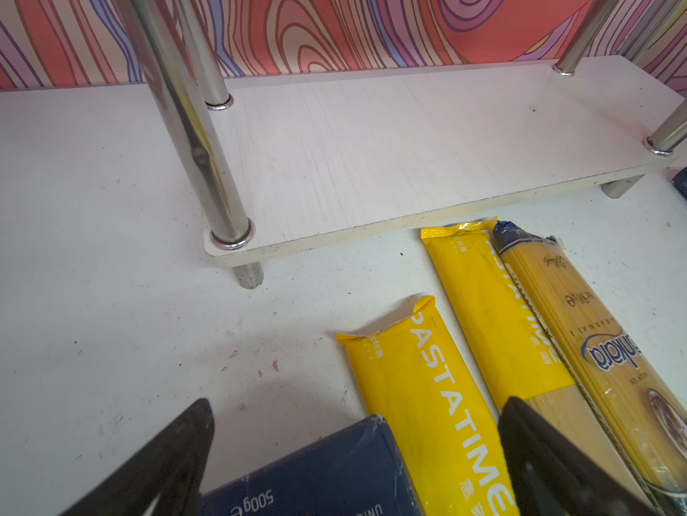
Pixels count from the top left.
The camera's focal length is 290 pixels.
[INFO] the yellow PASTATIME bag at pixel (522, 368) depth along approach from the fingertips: 94 mm
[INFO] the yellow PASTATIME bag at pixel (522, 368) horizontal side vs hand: Right
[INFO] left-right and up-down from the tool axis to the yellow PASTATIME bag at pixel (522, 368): 127 mm to the right and 82 mm down
